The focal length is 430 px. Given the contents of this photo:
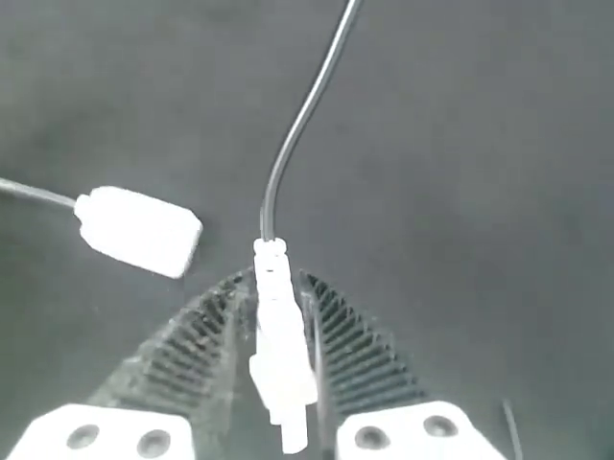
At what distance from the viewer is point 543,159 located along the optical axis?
9.52 inches

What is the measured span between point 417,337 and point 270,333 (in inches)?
6.66

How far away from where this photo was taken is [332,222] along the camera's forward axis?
242 mm

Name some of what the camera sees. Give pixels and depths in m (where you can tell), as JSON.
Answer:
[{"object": "slim white plastic plug", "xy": [278, 355], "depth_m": 0.117}, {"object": "thin black cable", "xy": [307, 115]}, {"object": "white rectangular plastic block", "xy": [139, 230], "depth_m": 0.224}]

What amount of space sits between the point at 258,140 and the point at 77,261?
0.387 feet

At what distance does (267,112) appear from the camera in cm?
22.6

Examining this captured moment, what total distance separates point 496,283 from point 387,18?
0.160 m

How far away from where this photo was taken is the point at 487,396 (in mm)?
273

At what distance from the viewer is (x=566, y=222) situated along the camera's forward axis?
25.1 cm

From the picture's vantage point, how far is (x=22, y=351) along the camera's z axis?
0.246 metres

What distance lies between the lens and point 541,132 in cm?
23.8

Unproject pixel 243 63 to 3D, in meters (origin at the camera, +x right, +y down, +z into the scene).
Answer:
(-0.029, -0.081, 0.220)

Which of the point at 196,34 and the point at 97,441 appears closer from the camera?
the point at 97,441

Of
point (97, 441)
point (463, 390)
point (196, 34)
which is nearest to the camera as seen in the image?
point (97, 441)

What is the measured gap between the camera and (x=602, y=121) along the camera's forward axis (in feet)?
0.784

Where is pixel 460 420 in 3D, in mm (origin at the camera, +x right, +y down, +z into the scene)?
(28, 35, 77)

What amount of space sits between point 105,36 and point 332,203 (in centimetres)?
14.1

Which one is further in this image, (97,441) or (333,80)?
(333,80)
